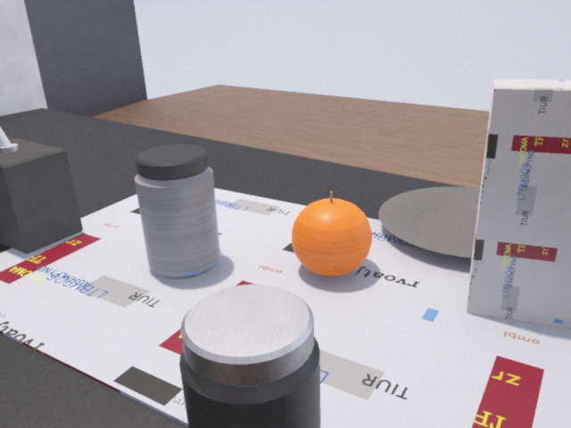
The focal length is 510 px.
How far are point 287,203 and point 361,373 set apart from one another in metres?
0.312

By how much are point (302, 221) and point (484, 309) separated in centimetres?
16.2

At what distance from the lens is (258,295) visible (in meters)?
0.245

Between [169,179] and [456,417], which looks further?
[169,179]

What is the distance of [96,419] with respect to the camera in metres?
0.318

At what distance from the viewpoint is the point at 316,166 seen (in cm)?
76.9

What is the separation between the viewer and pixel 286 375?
21.5 cm

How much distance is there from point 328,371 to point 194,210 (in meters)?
0.181

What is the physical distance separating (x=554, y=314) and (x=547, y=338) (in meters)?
0.020

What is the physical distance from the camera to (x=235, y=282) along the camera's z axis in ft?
1.509

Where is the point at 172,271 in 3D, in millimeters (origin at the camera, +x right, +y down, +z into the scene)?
(-101, 52, 459)

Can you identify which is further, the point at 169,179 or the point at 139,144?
the point at 139,144

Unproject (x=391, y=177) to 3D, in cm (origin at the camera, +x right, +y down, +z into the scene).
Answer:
(14.7, -5.0, 71.0)

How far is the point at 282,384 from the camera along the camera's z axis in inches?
8.36

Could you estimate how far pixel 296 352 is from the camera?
0.212m

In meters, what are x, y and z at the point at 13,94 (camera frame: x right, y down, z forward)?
(-0.646, -0.285, 1.217)

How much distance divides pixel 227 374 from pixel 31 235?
39.9 cm

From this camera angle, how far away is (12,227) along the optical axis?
0.518m

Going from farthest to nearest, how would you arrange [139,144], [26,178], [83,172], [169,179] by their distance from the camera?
[139,144] > [83,172] > [26,178] > [169,179]

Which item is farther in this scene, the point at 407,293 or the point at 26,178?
the point at 26,178

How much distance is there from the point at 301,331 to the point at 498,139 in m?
0.213

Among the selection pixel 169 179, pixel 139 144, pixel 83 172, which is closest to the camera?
pixel 169 179

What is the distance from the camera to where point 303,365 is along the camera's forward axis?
0.727 ft
